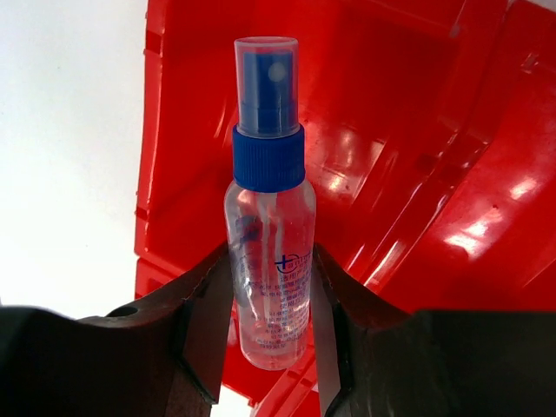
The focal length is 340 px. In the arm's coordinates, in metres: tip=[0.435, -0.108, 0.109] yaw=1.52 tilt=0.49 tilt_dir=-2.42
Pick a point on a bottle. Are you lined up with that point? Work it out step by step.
Bottle: at (269, 201)
Where the gripper would land: (272, 249)
Offset right in the picture ≈ 0.009 m
Offset up in the picture ≈ 0.038 m
Picture right, in the arm's axes = (cos(yaw), sin(yaw)) = (cos(1.52), sin(1.52)) = (0.051, 0.999)
Picture up, in the arm's axes = (-sin(yaw), cos(yaw)) = (-0.999, 0.051)
Move = offset right * picture right + offset up * picture up = 0.009 * (0.051, 0.999) + 0.038 * (-0.999, 0.051) = (-0.038, 0.011) m
Target = tip + move = (0.435, -0.108) + (-0.038, 0.011) = (0.397, -0.097) m
Length of the move = sqrt((-0.038)^2 + 0.011^2) = 0.040 m
Lined up (within 0.02 m)? 0.040 >= 0.02, so no
